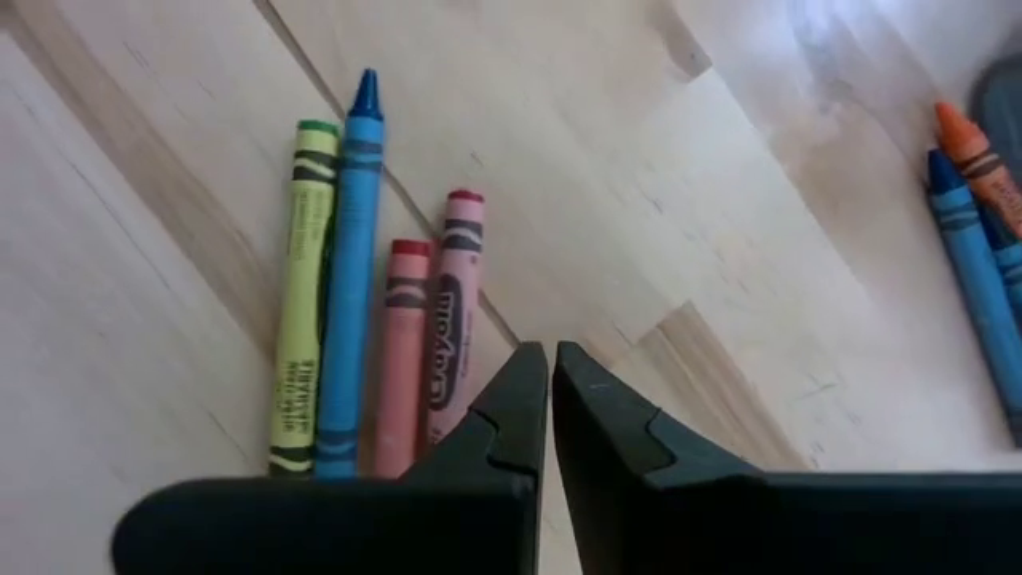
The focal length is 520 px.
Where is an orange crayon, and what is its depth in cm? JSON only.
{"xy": [963, 138], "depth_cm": 14.5}
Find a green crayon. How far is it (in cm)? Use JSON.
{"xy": [316, 149], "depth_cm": 11.1}
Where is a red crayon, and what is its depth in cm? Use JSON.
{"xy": [409, 253], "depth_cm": 11.5}
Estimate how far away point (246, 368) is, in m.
0.112
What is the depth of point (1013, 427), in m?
0.148
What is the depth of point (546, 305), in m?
0.126
